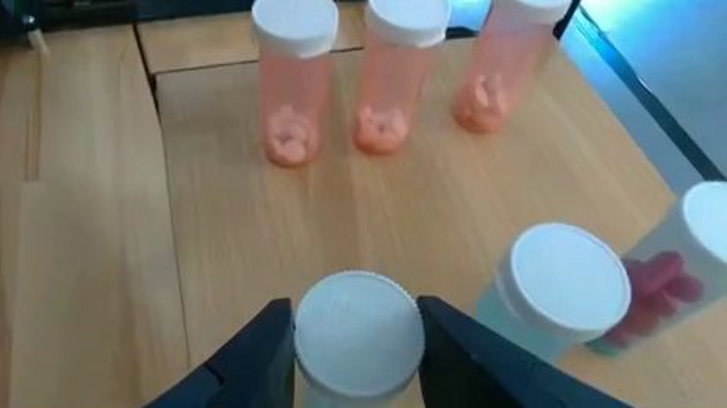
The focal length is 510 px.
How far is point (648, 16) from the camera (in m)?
1.99
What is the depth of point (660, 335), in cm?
17.3
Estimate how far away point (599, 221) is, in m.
0.20
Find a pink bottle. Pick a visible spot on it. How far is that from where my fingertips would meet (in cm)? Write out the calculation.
Where the fingertips would meet: at (361, 317), depth: about 10.9 cm
Pink bottle: at (296, 14), depth: about 15.3 cm
Forward = object depth - fingertip depth = 15.3 - 10.9 = 4.4 cm
Right of the fingertips: about -1.5 cm
Down from the fingertips: about -8.4 cm
Distance = sqrt(forward^2 + right^2 + down^2) = sqrt(4.4^2 + (-1.5)^2 + (-8.4)^2) = 9.6 cm
